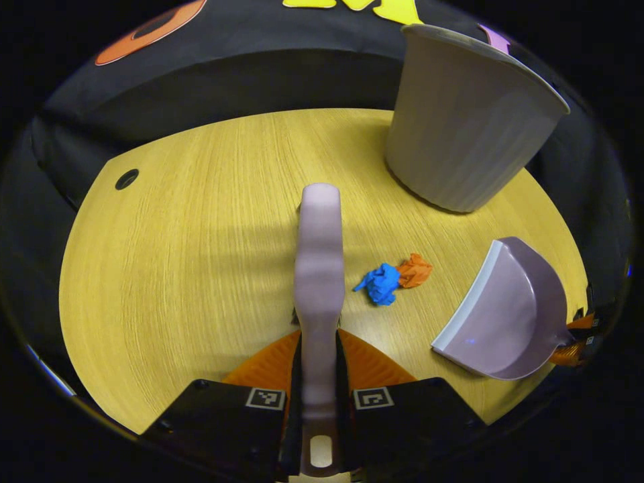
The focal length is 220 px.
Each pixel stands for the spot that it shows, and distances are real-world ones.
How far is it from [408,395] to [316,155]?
27.7 cm

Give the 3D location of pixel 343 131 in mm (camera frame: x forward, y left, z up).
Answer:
(286, -32, 193)

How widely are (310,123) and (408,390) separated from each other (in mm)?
369

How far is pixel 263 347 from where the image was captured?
0.14 metres

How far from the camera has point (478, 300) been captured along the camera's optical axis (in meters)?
0.17

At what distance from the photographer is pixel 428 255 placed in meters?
0.19

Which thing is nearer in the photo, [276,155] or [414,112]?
[414,112]

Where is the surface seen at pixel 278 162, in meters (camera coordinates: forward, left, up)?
(0.238, 0.053, 0.110)

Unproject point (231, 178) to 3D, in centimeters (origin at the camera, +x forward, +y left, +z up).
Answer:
(21.9, 10.5, 8.3)

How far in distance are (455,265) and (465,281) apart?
2.2cm

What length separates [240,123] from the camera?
0.28 metres

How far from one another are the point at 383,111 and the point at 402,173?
0.24 metres

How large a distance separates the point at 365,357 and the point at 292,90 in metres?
0.40

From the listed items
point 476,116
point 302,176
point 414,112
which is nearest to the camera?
point 476,116

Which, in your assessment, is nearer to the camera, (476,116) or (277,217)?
(476,116)

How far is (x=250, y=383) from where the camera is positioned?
0.253 feet

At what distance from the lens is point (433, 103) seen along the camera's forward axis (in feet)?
0.42

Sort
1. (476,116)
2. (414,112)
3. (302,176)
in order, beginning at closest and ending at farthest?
(476,116) < (414,112) < (302,176)

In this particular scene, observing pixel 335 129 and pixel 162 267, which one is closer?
pixel 162 267

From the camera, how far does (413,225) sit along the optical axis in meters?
0.21

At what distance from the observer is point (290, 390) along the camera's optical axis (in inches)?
2.91

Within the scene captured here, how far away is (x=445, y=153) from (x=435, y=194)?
59mm

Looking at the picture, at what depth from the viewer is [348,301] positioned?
0.544ft
